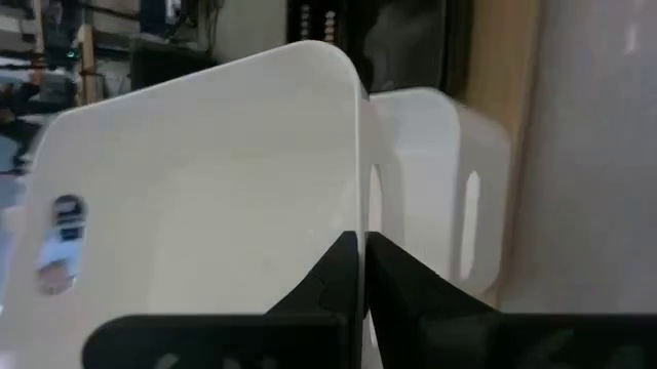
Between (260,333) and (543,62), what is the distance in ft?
1.074

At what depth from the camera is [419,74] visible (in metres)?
0.313

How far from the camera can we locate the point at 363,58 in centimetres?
36.0

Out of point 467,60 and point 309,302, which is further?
point 467,60

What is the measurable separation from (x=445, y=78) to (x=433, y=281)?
0.845 feet

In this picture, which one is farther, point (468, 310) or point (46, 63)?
point (46, 63)

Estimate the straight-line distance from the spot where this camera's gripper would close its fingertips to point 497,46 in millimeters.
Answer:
236

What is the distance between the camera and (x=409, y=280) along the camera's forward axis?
0.234 ft

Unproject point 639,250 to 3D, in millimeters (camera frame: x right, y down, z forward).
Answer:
(227, 46, 242)

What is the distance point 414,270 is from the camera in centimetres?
7.6

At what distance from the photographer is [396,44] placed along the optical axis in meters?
0.331

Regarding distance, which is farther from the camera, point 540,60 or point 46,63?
point 46,63

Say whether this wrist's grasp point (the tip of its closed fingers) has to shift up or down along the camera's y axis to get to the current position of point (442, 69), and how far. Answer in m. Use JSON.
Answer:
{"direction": "up", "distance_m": 0.123}

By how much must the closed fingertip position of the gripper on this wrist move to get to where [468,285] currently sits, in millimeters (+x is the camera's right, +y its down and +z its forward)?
(76, 42, 98)

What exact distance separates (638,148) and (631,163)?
0.011 metres

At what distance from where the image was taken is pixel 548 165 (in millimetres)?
280

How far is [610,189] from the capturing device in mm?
251

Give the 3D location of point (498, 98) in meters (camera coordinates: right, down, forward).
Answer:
(0.134, -0.072, 0.266)

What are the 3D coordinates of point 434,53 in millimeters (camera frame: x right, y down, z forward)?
(93, -121, 298)

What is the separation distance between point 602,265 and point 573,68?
0.158m

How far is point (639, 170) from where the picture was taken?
9.41 inches

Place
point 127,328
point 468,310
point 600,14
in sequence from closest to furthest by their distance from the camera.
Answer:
1. point 127,328
2. point 468,310
3. point 600,14

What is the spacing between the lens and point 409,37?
31.9 cm

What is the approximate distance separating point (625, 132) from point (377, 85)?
8.26 inches

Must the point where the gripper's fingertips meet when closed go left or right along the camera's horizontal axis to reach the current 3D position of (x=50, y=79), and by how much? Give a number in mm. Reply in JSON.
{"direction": "left", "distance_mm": 1850}

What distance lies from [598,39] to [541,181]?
0.115 meters

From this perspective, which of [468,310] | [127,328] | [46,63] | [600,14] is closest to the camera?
[127,328]
